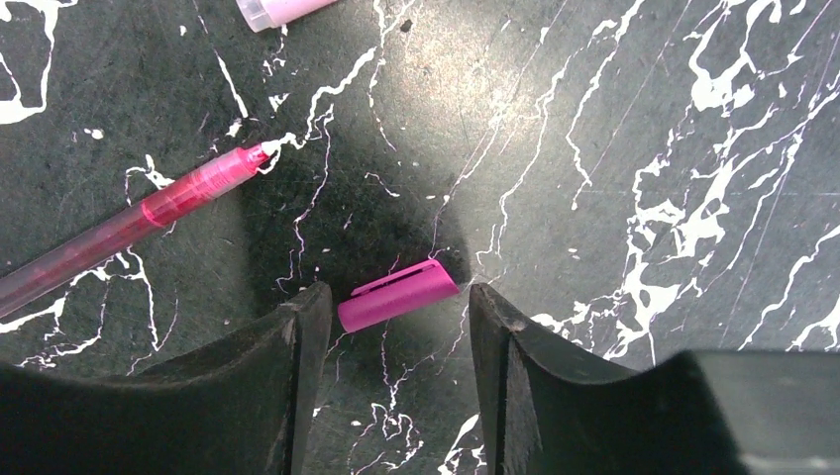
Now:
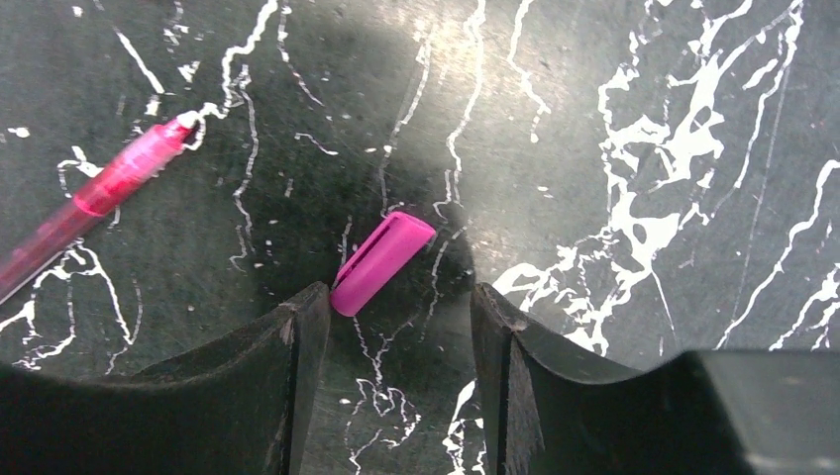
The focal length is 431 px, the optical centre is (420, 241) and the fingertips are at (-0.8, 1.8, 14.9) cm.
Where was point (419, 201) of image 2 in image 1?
[464, 248]
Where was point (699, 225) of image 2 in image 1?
[694, 296]
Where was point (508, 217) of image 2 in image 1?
[538, 271]
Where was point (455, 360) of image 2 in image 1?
[465, 394]
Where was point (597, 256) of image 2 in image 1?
[606, 314]
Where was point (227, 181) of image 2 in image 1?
[290, 207]
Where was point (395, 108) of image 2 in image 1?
[461, 163]
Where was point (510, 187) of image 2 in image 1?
[545, 246]
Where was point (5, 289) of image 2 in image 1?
[45, 285]
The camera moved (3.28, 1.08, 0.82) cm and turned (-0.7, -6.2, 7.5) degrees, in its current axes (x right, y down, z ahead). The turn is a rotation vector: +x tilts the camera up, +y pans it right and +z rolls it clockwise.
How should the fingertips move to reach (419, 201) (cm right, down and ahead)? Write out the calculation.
Match in image 1: (464, 248)
Lens distortion: small
Without the rotation = (464, 248) rotated by (0.7, 6.2, -7.5) degrees = (512, 234)
Parallax in x = 512 - 419 = 93 px
Pixels from centre = 512 - 420 = 92 px
Depth = (focal length · move right - pixels from centre · move ahead) / parallax = (431 · 3.28 - 92 · 0.82) / 93 = (1413.68 - 75.44) / 93 = 1338.24 / 93 = 14.4 cm
Right of the camera = (x - centre x) · depth / focal length = (419 - 420) · 14.4 / 431 = 0.0 cm
Down from the camera = (y - centre y) · depth / focal length = (201 - 241) · 14.4 / 431 = -1.3 cm
From the fingertips = (right, down, depth) - fingertips = (0.0, -1.3, 14.4) - (-0.8, 1.8, 14.9) = (0.8, -3.1, -0.5) cm
Between the fingers? no
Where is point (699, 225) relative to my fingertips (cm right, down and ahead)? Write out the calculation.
Match in image 1: (694, 296)
Lens distortion: small
Without the rotation = (694, 296) rotated by (0.7, 6.2, -7.5) degrees = (769, 253)
Parallax in x = 769 - 699 = 70 px
Pixels from centre = 769 - 420 = 349 px
Depth = (focal length · move right - pixels from centre · move ahead) / parallax = (431 · 3.28 - 349 · 0.82) / 70 = (1413.68 - 286.18) / 70 = 1127.5 / 70 = 16.1 cm
Right of the camera = (x - centre x) · depth / focal length = (699 - 420) · 16.1 / 431 = 10.4 cm
Down from the camera = (y - centre y) · depth / focal length = (225 - 241) · 16.1 / 431 = -0.6 cm
From the fingertips = (right, down, depth) - fingertips = (10.4, -0.6, 16.1) - (-0.8, 1.8, 14.9) = (11.2, -2.4, 1.2) cm
Between the fingers? no
